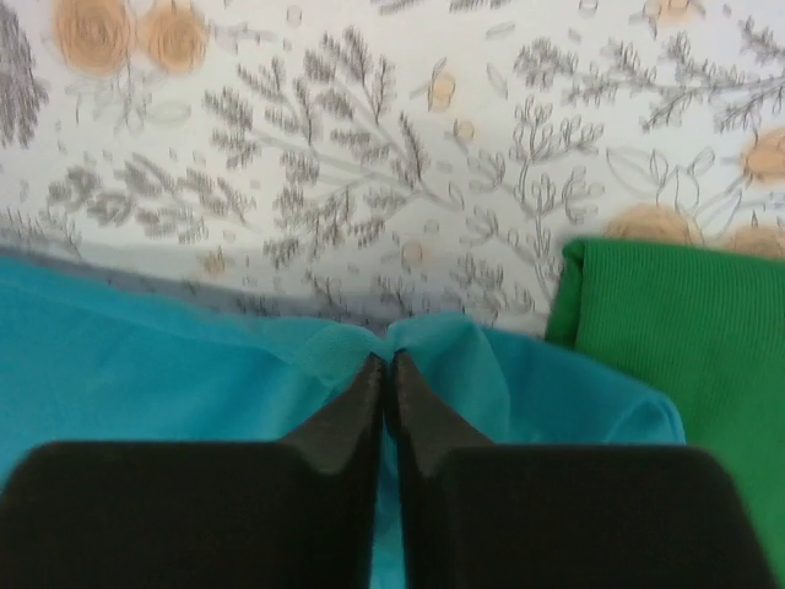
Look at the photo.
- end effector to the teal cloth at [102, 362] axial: 0.053m.
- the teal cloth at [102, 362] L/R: Left.
